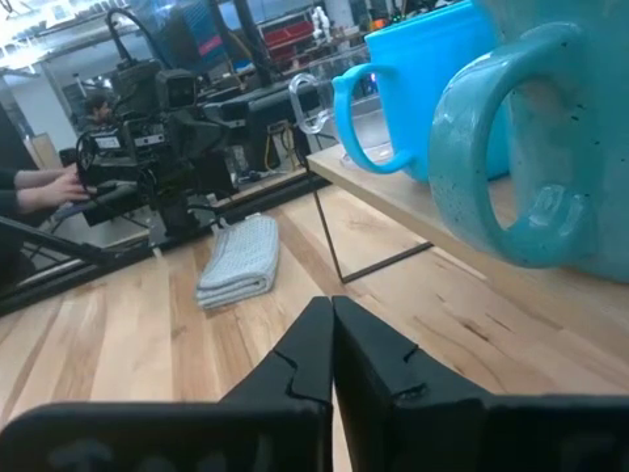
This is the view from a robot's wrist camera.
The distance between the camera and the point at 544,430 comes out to 1.4 inches.
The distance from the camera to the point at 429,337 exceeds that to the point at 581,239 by 9.0 inches.
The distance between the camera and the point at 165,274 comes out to 25.3 inches.
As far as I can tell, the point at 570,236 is 5.2 inches from the camera.
